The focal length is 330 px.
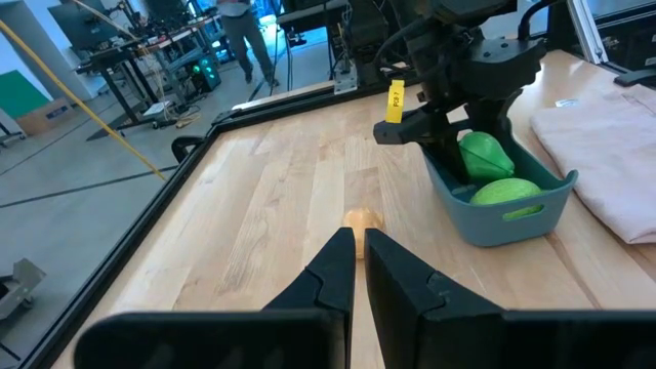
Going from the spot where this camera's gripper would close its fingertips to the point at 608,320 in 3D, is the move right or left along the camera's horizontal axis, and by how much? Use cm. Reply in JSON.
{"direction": "right", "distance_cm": 2.0}

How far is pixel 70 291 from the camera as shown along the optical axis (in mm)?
1840

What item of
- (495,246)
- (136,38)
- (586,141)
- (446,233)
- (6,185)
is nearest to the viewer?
(495,246)

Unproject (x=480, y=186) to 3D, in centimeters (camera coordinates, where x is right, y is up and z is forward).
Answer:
(15.6, 0.2, 34.5)

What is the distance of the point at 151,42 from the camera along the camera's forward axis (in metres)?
3.689

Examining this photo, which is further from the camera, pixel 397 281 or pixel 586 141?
pixel 586 141

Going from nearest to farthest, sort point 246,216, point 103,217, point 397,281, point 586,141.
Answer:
point 397,281
point 586,141
point 246,216
point 103,217

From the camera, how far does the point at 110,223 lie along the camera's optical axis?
237.4 centimetres

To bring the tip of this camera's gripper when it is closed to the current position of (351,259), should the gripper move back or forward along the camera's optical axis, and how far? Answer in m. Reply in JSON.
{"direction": "back", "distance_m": 0.028}

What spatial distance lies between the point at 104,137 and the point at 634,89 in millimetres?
5270

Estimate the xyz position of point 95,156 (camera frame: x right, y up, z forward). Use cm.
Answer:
(-273.0, 36.5, 381.8)

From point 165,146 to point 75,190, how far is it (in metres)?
0.898

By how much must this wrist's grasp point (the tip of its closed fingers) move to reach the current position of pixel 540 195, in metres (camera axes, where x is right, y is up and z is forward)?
(0.154, 0.013, 0.148)

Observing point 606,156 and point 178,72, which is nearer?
point 606,156

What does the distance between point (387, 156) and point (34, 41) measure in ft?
19.438

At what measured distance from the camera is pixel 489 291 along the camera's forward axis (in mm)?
268

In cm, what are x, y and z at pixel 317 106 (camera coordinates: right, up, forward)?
(-2.9, 17.8, 72.2)

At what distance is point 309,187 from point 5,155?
6693 mm

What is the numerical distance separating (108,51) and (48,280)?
101.88 inches

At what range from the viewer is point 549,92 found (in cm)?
50.4

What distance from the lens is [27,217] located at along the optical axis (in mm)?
2889

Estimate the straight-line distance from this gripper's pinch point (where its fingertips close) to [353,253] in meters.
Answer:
0.024

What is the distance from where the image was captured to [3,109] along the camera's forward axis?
4.857 metres

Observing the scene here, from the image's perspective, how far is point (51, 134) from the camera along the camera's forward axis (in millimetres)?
5254

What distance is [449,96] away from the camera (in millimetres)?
314

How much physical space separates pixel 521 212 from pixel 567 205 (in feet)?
0.286

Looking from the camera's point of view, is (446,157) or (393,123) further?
(446,157)
